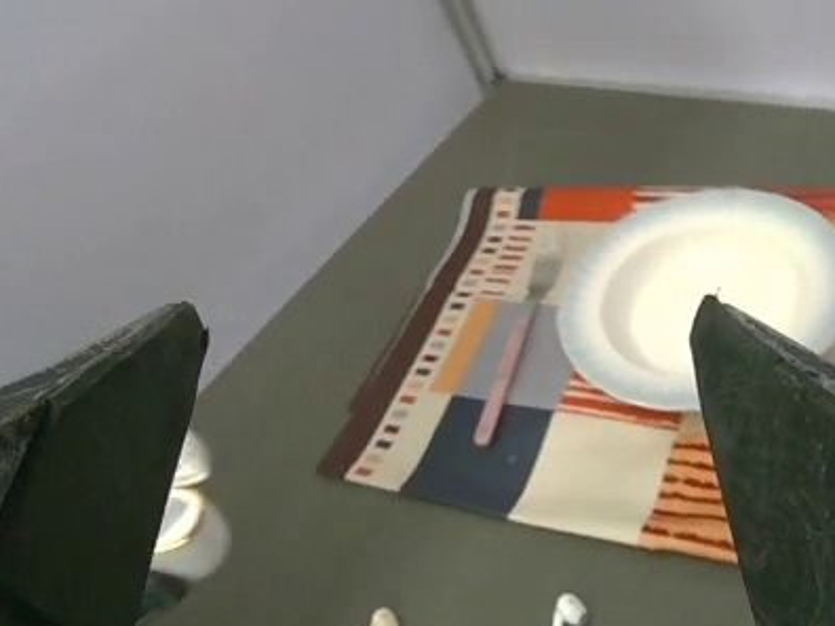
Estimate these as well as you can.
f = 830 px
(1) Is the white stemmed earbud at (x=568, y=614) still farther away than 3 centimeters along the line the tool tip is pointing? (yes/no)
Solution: yes
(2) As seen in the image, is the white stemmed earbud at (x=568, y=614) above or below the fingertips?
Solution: below
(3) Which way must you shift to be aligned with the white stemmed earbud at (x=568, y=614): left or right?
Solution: right
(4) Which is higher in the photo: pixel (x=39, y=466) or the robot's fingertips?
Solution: the robot's fingertips
